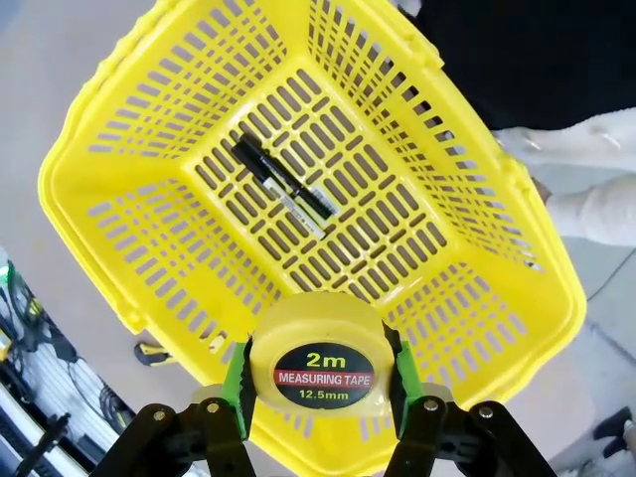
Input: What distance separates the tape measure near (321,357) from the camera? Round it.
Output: Approximately 12 centimetres.
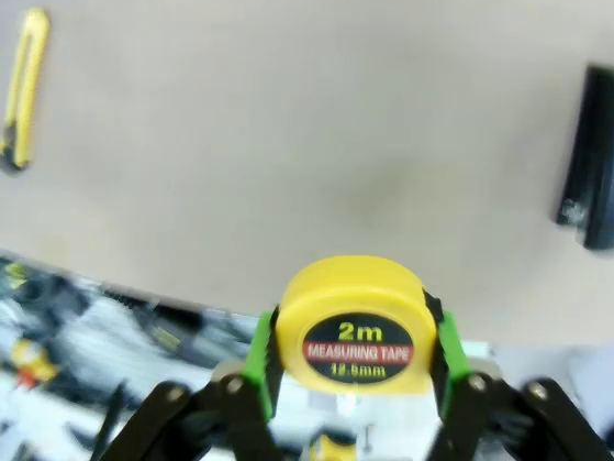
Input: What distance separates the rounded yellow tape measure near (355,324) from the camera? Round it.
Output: Approximately 12 centimetres.
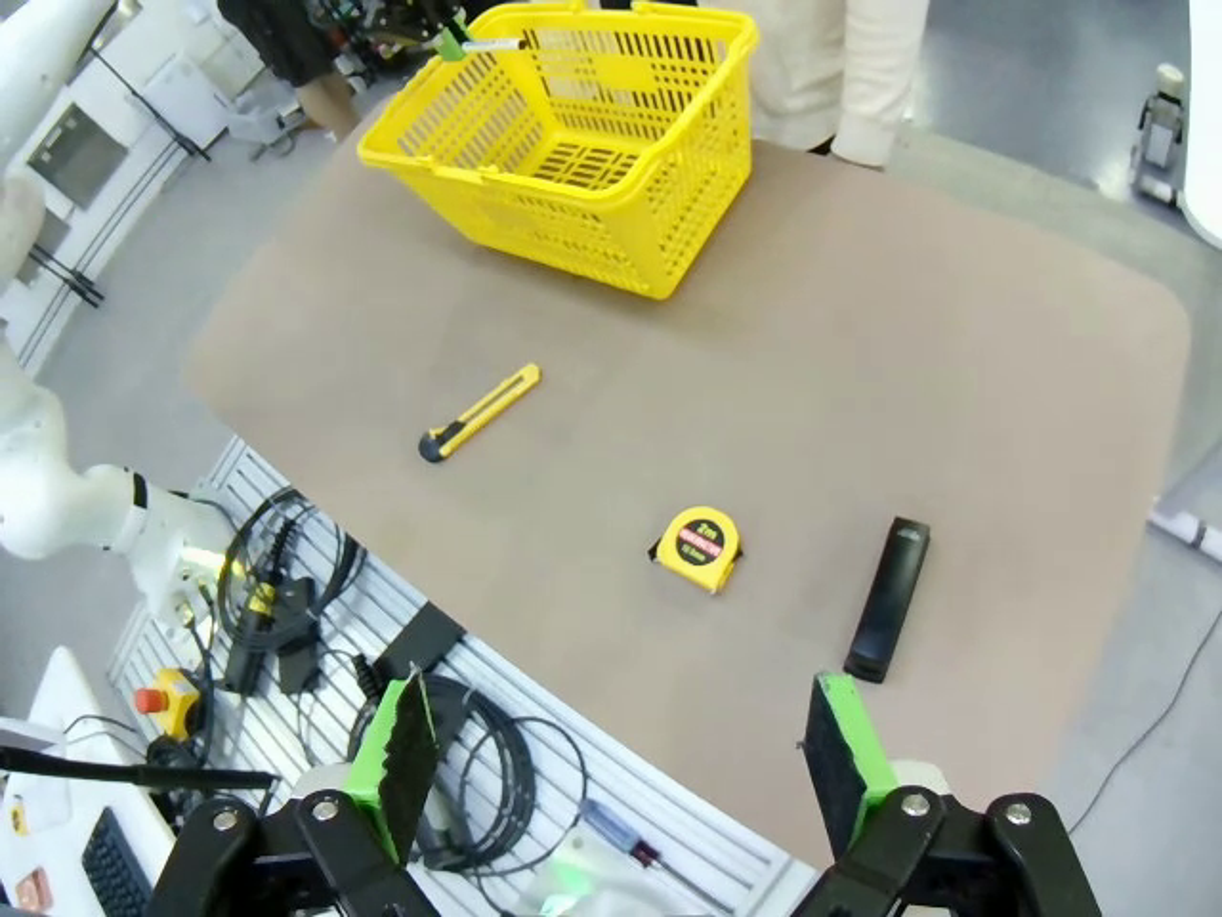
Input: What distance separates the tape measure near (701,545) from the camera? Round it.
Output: Approximately 53 centimetres.
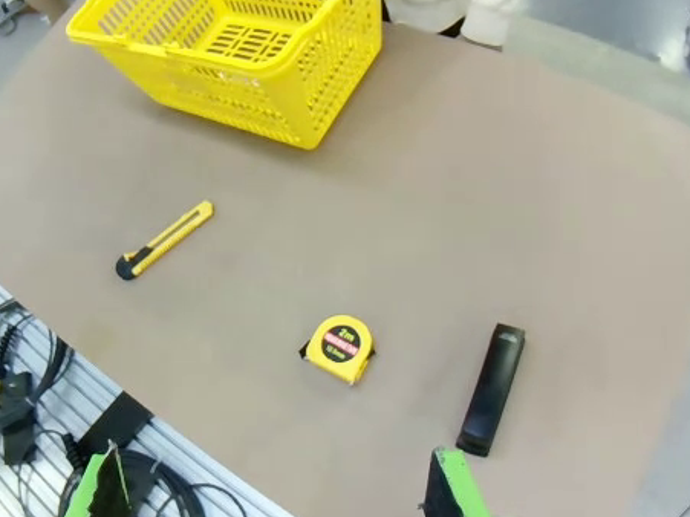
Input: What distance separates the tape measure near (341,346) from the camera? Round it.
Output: Approximately 53 centimetres.
